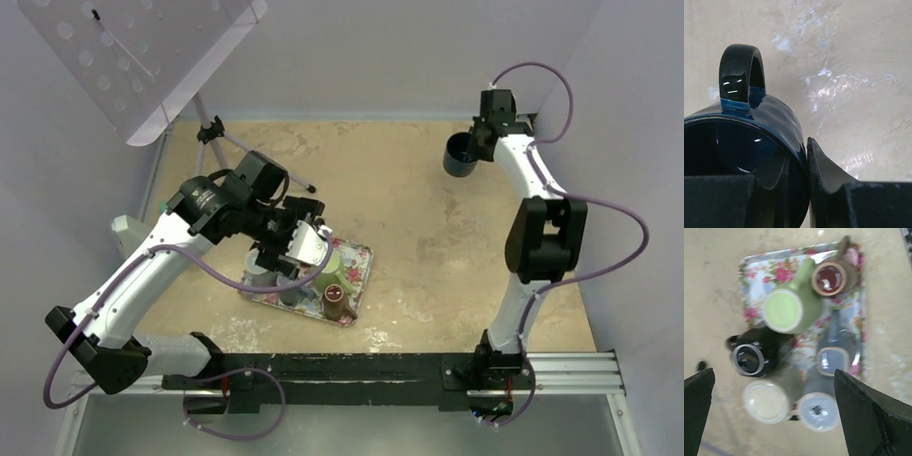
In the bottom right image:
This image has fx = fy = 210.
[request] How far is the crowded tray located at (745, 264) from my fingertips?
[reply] 292mm
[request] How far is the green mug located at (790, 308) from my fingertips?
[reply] 142mm
